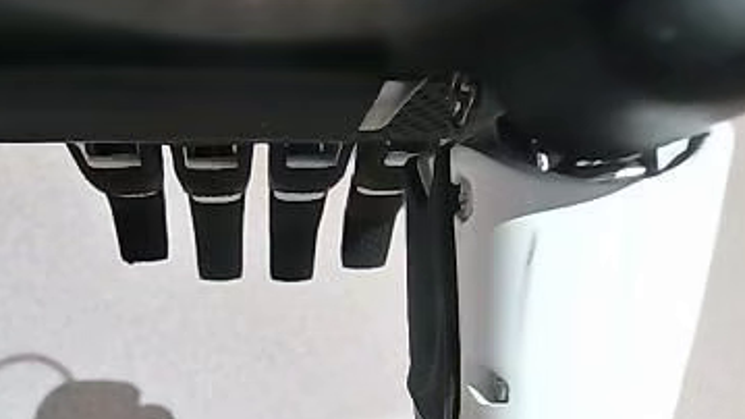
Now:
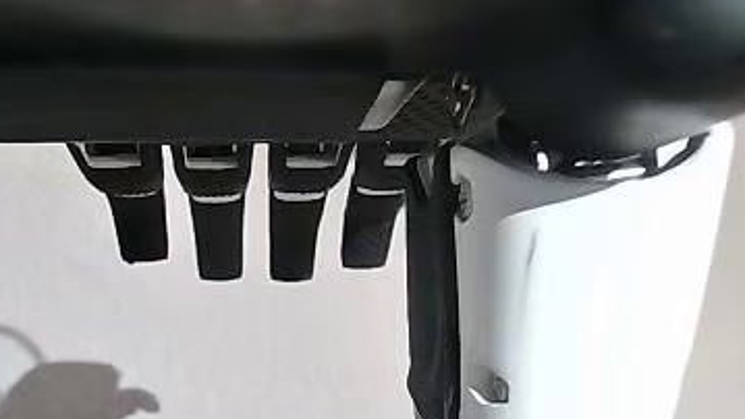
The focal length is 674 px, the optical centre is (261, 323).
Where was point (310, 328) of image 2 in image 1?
[264, 310]
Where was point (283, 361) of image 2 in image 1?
[243, 347]
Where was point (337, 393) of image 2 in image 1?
[300, 368]
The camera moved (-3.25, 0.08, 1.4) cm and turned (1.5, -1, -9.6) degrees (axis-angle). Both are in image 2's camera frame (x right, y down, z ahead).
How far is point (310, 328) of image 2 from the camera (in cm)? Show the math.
In image 1: (264, 310)
Lens distortion: small
With the camera's turn undone = (264, 310) rotated by (-1.5, 1, 9.6) degrees = (276, 329)
Shift in x = 276 - 310 = -34 px
Pixels from centre = 276 - 261 = 15 px
Depth = (focal length * move right - pixels from centre * move ahead) / shift = (674 * (-3.25) - 15 * 1.4) / (-34) = (-2190.5 - 21) / (-34) = -2211.5 / (-34) = 65.0 cm
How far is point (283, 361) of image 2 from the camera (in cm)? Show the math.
In image 1: (243, 347)
Lens distortion: small
With the camera's turn undone = (243, 347) rotated by (-1.5, 1, 9.6) degrees = (249, 362)
Shift in x = 249 - 283 = -34 px
Pixels from centre = 249 - 261 = -12 px
Depth = (focal length * move right - pixels from centre * move ahead) / shift = (674 * (-3.25) - (-12) * 1.4) / (-34) = (-2190.5 - (-16.8)) / (-34) = -2173.7 / (-34) = 63.9 cm
